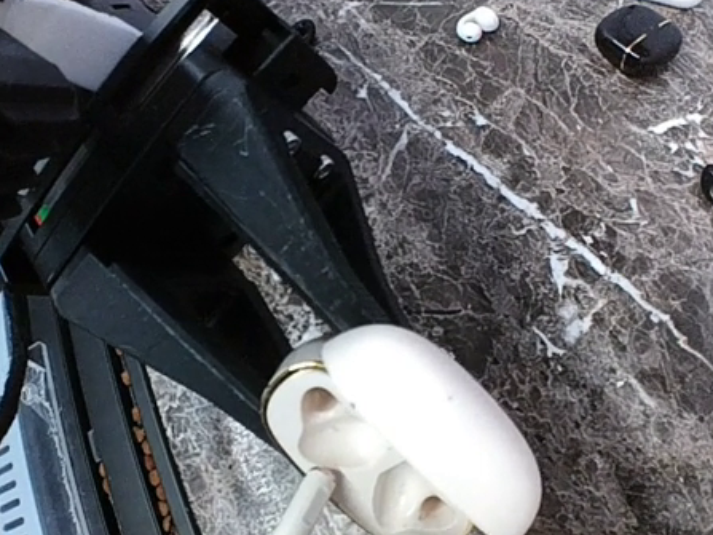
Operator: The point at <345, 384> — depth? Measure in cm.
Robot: 8.8
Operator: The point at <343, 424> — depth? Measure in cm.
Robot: 10.2
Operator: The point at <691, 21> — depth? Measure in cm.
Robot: 29.6
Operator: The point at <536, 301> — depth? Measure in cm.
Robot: 24.1
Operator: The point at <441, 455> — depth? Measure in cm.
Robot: 8.3
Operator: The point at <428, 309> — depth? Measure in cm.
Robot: 24.9
